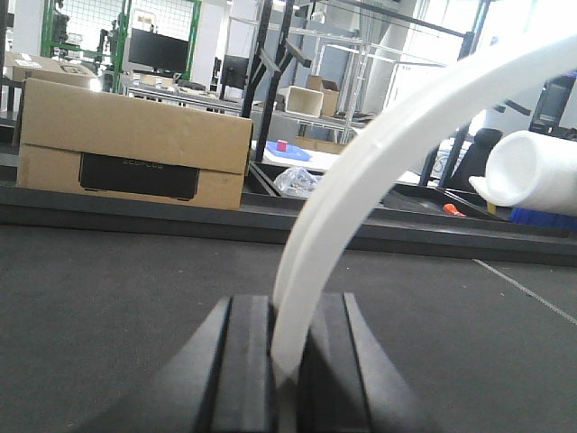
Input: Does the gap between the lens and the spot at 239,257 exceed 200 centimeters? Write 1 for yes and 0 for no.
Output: 0
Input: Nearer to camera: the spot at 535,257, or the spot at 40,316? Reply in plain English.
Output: Depth-wise, of the spot at 535,257 and the spot at 40,316, the nearer is the spot at 40,316.
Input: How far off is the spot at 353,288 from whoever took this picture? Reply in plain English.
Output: From the viewpoint of this photo, the spot at 353,288 is 94.4 centimeters away.
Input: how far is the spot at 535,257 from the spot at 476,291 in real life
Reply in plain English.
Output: The real-world distance between the spot at 476,291 and the spot at 535,257 is approximately 43.4 centimeters.
